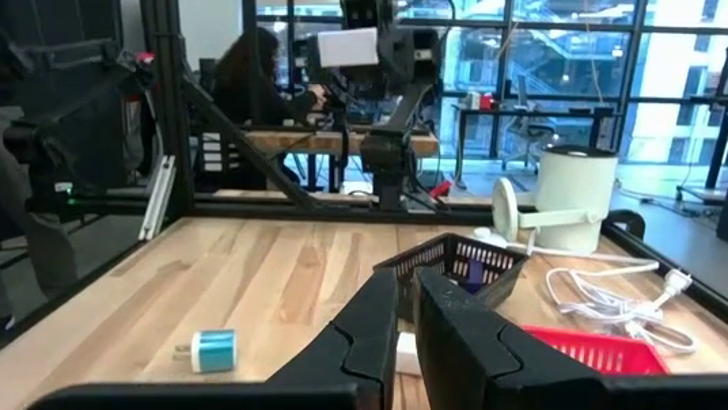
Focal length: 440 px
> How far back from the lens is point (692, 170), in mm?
4286 millimetres
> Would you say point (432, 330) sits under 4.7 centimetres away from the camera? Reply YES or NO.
NO
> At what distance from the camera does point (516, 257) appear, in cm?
51.3 centimetres
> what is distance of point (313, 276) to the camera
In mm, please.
561 millimetres
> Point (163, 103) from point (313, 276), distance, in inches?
15.7 inches
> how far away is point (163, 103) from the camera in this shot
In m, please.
0.721 metres
